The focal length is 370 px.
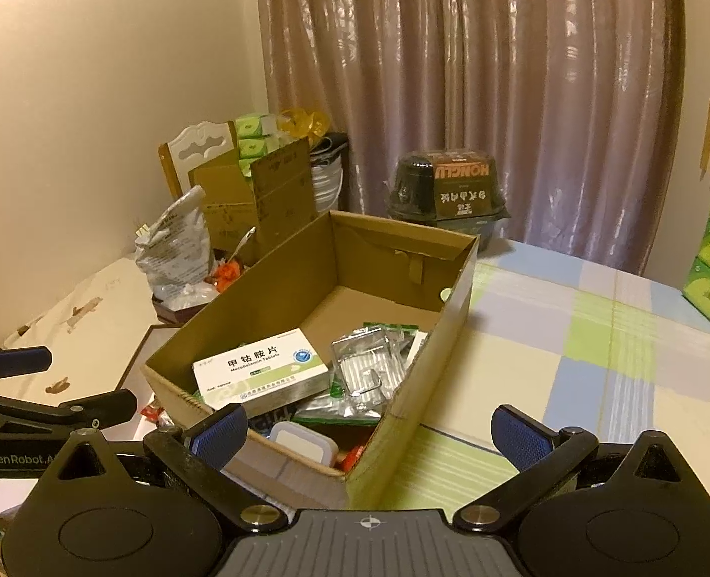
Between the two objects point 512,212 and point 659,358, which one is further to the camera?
point 512,212

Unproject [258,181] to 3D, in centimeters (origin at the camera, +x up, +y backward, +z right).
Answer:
(33.0, -109.2, -29.7)

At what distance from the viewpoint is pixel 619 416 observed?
0.34 metres

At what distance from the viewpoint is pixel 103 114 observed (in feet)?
3.75

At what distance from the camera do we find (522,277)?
0.58 m

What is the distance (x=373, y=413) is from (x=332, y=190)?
1348 mm

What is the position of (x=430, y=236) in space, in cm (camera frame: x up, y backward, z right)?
(6.5, -45.3, 9.2)

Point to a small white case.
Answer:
(303,445)

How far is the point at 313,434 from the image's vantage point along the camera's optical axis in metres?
0.30

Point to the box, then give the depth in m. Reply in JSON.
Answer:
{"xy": [421, 352], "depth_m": 0.282}

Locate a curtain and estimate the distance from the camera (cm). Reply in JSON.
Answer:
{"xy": [471, 71], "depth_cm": 119.5}

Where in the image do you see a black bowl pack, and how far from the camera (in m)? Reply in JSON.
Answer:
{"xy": [446, 187], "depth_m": 0.548}

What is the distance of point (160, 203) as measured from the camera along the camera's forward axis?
1.54m

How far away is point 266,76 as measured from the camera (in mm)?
1657

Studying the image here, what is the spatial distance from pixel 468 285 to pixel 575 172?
117.4cm

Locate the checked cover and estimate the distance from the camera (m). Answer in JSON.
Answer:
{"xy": [596, 352], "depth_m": 0.425}

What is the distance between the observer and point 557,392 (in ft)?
1.26

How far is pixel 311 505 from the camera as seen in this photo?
25.4cm

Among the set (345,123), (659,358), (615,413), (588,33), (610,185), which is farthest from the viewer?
(345,123)

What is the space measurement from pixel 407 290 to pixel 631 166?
1.21m

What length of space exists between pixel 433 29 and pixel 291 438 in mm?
1458

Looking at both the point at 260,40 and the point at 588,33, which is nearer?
the point at 588,33
